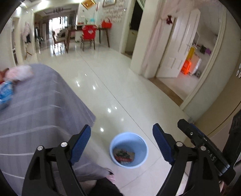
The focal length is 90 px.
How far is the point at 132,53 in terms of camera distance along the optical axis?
2.607 metres

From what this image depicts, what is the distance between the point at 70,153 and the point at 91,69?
170.1 centimetres

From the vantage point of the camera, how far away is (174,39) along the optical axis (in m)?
1.186

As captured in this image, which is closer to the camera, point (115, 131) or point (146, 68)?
point (115, 131)

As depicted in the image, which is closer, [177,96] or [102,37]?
[177,96]

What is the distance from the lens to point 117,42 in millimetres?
2391

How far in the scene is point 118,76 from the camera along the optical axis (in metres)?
1.553

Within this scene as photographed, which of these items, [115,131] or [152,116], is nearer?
[115,131]

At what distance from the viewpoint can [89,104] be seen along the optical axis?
1.025m

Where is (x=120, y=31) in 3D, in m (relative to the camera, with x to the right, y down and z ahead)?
(-0.032, -1.988, 2.114)

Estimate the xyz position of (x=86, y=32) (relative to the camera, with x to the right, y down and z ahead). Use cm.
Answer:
(-95.8, -187.5, 188.4)

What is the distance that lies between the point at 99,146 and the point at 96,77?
1080 mm

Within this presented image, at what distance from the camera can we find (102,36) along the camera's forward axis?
2822 millimetres

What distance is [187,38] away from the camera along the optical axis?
1230 mm

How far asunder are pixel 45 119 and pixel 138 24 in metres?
2.986

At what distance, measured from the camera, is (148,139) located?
848mm

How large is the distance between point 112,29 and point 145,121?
114.86 inches
